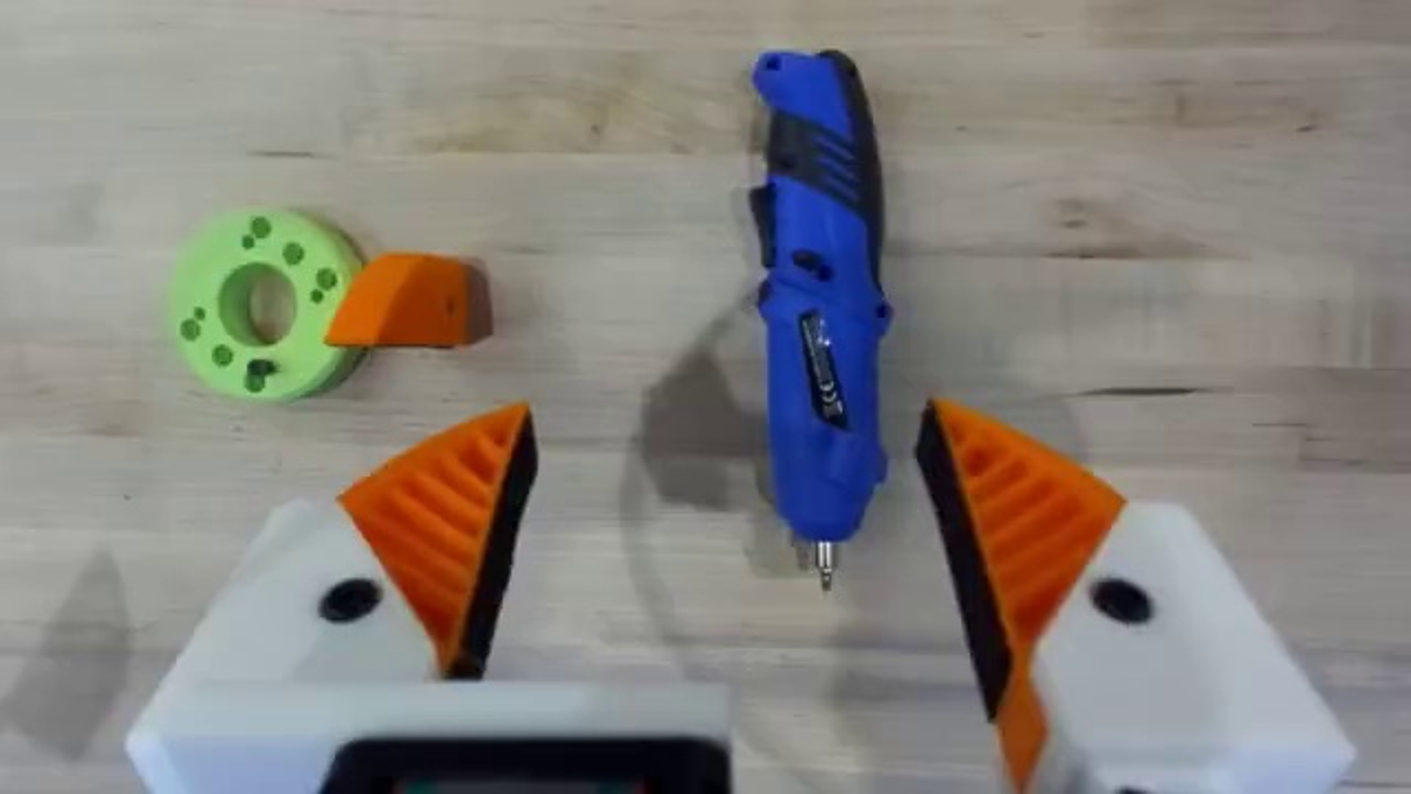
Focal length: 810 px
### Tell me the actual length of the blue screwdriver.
Approximately 19.9 centimetres

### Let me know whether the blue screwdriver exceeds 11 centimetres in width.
No

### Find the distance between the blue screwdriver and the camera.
Approximately 32.3 centimetres

